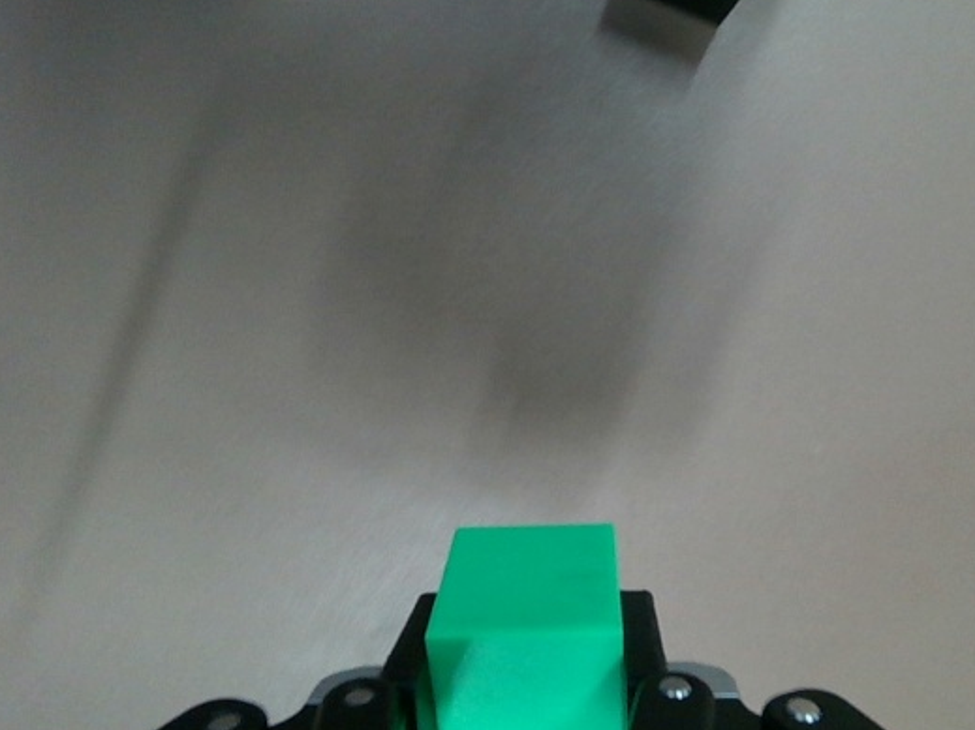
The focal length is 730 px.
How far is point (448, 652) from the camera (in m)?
0.124
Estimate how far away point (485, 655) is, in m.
0.124
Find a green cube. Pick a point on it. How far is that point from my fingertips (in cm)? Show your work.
Where the fingertips would meet: at (535, 629), depth ~ 16.4 cm
Green cube: at (526, 653), depth ~ 12.4 cm
Forward = object depth - fingertip depth = 12.4 - 16.4 = -4.0 cm
Right of the fingertips ~ 0.1 cm
Down from the fingertips ~ -1.0 cm
Total distance = sqrt(forward**2 + right**2 + down**2) = sqrt((-4.0)**2 + 0.1**2 + (-1.0)**2) = 4.1 cm
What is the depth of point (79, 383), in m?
0.223
